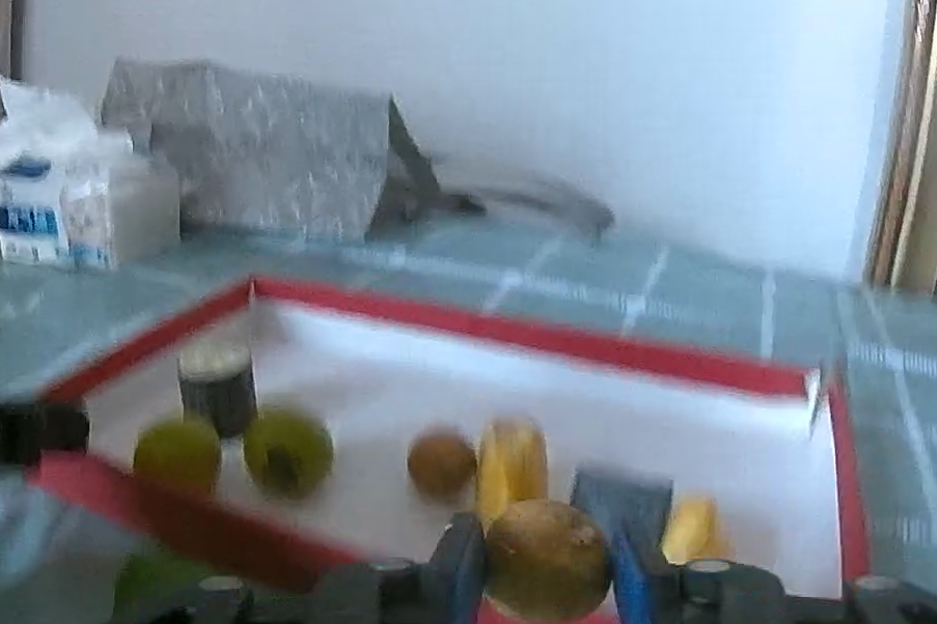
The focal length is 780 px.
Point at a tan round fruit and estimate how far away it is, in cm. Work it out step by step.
Location: (440, 459)
Endpoints: (416, 488), (466, 439)
Size in pixels = sqrt((466 - 416)**2 + (488 - 439)**2) = 70 px
Physical size ~ 2.8 cm
Depth = focal length * physical size / size in pixels = 780 * 2.8 / 70 = 31.2 cm
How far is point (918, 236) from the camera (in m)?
0.683
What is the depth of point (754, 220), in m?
0.817
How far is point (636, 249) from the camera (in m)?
0.665
